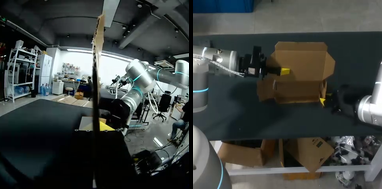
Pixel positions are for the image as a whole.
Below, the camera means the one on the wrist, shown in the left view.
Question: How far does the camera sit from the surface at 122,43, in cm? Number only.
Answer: 324.1

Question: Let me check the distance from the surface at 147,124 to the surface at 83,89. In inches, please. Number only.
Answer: 131.0

